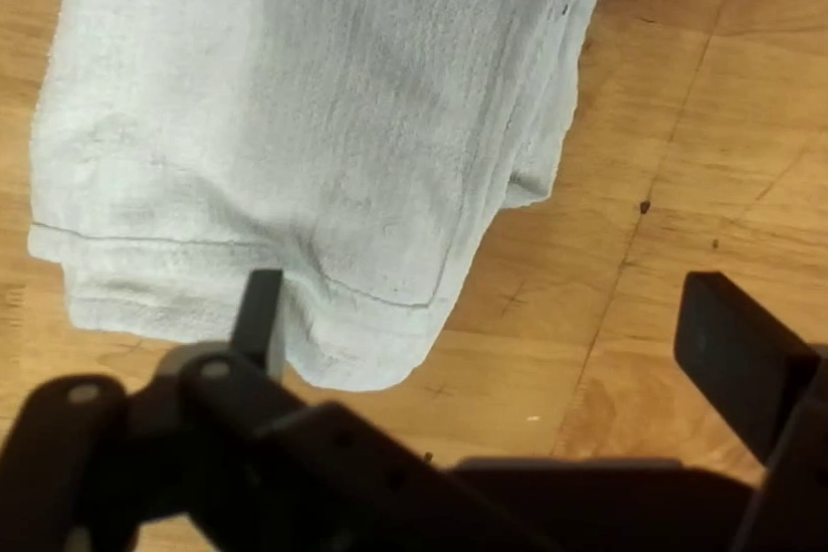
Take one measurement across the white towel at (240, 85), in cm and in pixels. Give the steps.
True span ≈ 20.4 cm
Edge pixels: (54, 40), (555, 161)
Apparent span = sqrt((555 - 54)^2 + (161 - 40)^2) = 515 px
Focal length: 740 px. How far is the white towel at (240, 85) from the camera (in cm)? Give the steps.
Depth = focal length * true span / apparent span = 740 * 20.4 / 515 = 29.3 cm
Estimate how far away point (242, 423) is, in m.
0.101
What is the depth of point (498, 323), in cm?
34.7
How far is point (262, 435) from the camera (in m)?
0.093
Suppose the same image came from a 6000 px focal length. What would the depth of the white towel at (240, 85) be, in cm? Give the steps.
Depth = focal length * true span / apparent span = 6000 * 20.4 / 515 = 237.7 cm
